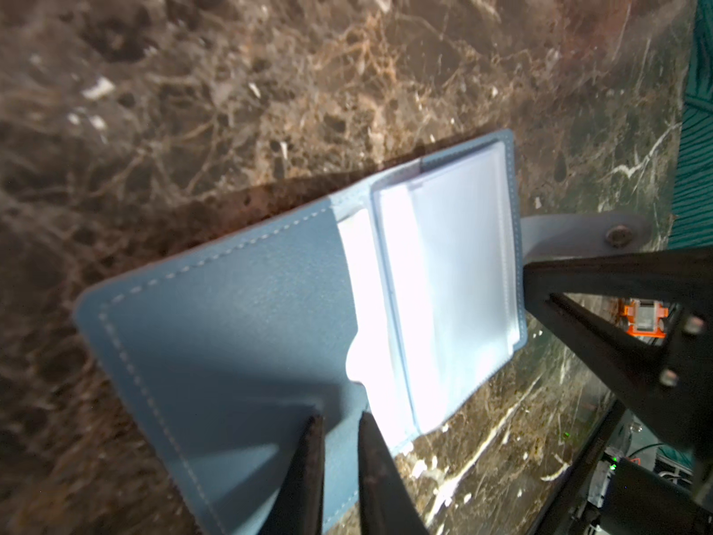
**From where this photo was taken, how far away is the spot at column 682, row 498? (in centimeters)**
Around 25.7 centimeters

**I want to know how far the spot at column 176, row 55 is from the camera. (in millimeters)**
Around 62 millimeters

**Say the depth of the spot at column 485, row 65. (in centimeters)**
Around 12.7 centimeters

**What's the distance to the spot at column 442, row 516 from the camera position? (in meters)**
Around 0.162 meters

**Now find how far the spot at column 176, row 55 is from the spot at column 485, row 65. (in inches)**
Around 4.7 inches

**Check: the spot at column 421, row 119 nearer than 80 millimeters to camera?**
No

